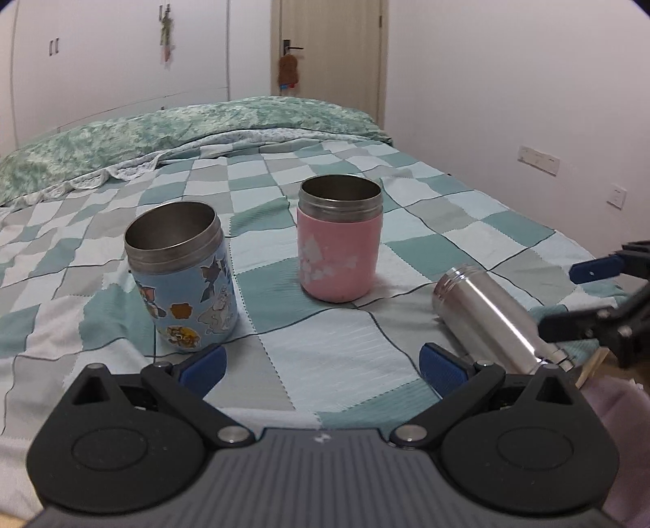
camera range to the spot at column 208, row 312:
8.8 inches
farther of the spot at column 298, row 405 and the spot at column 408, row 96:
The spot at column 408, row 96
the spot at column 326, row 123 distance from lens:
38.7 inches
